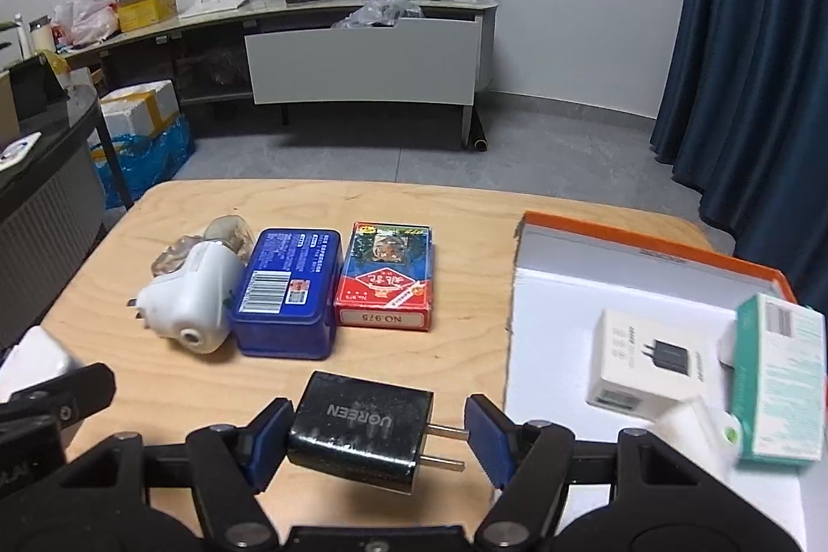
**Guess how far the red card box @ (386, 275) is from the lens.**
approx. 27.8cm

**For my depth test, please say which of the open orange-edged white box @ (551, 359) and the white carton @ (646, 365) is the farther object.**
the open orange-edged white box

**open gripper how much for the red card box @ (386, 275)?**
approx. 5.7cm

**Which would the camera see as farther away: the black charger @ (356, 429) or the blue tin @ (286, 293)?**
the blue tin

